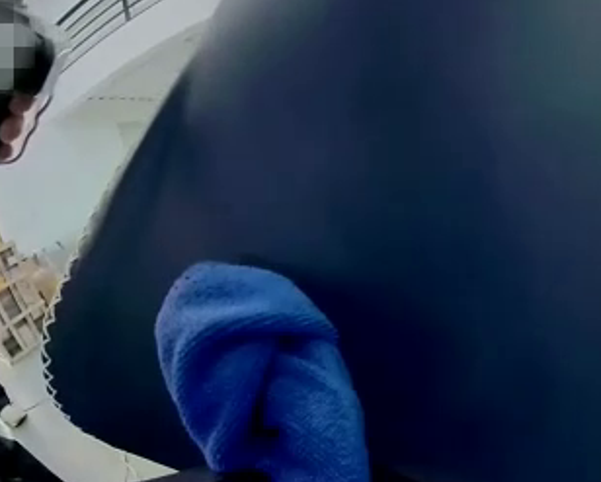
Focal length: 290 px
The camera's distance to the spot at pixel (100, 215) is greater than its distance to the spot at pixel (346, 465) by 62 millimeters.
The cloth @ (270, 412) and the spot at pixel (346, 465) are 28 millimeters apart.
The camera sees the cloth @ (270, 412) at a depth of 80 millimeters.
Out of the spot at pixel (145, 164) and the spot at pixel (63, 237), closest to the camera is the spot at pixel (145, 164).
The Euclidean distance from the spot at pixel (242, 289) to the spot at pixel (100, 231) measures 87 millimeters.
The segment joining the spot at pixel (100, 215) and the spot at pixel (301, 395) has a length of 123 millimeters.
